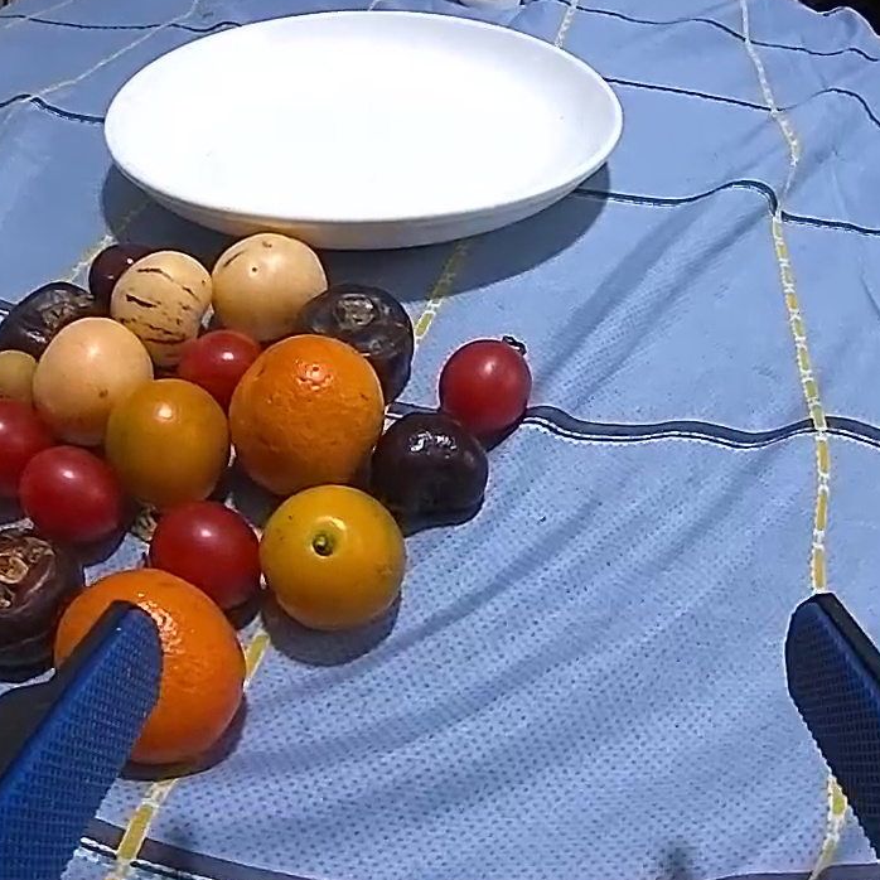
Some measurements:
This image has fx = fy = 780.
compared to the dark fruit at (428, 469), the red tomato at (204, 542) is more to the left in this shot.
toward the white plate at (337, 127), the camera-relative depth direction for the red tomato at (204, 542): farther
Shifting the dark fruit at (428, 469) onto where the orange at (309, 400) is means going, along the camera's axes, 3.1 cm to the left, 1.9 cm up and 0.8 cm back.
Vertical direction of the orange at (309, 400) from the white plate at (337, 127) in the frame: down
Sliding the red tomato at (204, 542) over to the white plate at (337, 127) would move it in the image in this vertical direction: up.
